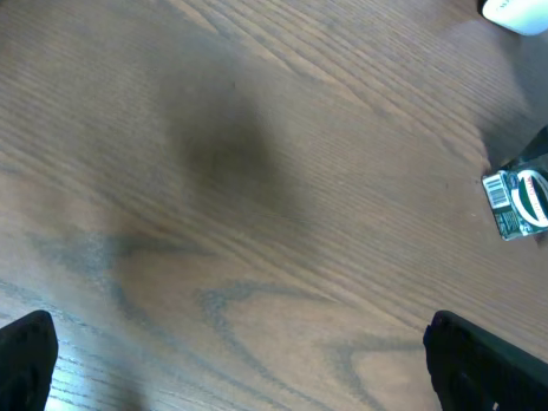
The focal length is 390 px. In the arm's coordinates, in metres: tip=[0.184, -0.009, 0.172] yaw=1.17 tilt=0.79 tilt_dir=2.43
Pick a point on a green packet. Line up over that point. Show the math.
Green packet: at (527, 211)
Going straight down, the gripper lands at: (157, 318)
Gap right in the picture ≈ 0.331 m
Gap up in the picture ≈ 0.098 m
Picture right, in the arm's axes = (cos(yaw), sin(yaw)) = (cos(1.17), sin(1.17)) = (0.390, 0.921)
Picture up, in the arm's axes = (-sin(yaw), cos(yaw)) = (-0.921, 0.390)
Move = gap right × picture right + gap up × picture up = 0.331 × (0.390, 0.921) + 0.098 × (-0.921, 0.390) = (0.039, 0.343) m
Goal = tip + move = (0.184, -0.009) + (0.039, 0.343) = (0.223, 0.334) m
Distance to move = √(0.039² + 0.343²) = 0.345 m
Lined up before moving (within 0.02 m)? 0.345 ≥ 0.02, so no
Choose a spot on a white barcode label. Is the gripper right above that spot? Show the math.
White barcode label: at (493, 184)
Going straight down, the gripper lands at: (157, 318)
Gap right in the picture ≈ 0.311 m
Gap up in the picture ≈ 0.126 m
Picture right, in the arm's axes = (cos(yaw), sin(yaw)) = (cos(1.17), sin(1.17)) = (0.390, 0.921)
Picture up, in the arm's axes = (-sin(yaw), cos(yaw)) = (-0.921, 0.390)
Move = gap right × picture right + gap up × picture up = 0.311 × (0.390, 0.921) + 0.126 × (-0.921, 0.390) = (0.005, 0.336) m
Goal = tip + move = (0.184, -0.009) + (0.005, 0.336) = (0.189, 0.327) m
Distance to move = √(0.005² + 0.336²) = 0.336 m
Lined up (within 0.02 m)? 0.336 ≥ 0.02, so no
